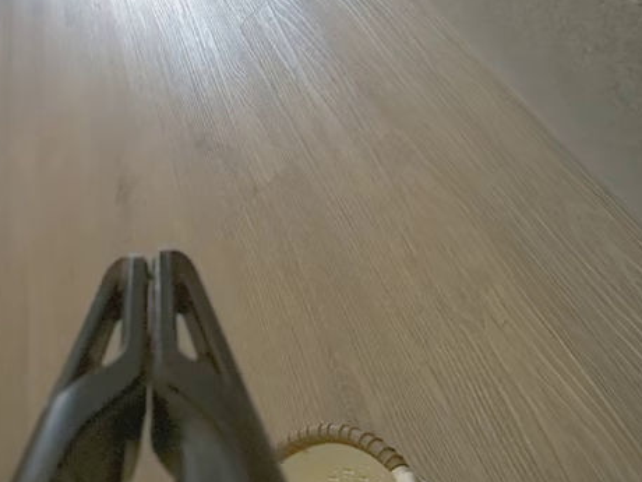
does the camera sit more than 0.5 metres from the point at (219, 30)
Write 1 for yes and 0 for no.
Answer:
1
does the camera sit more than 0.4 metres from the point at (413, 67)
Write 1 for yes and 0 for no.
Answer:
1
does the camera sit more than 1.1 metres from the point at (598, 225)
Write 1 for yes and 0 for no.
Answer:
0
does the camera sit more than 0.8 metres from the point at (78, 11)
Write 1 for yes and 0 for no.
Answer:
1
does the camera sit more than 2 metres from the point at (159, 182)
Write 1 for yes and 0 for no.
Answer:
0
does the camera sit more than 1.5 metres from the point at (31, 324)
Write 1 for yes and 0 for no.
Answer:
0
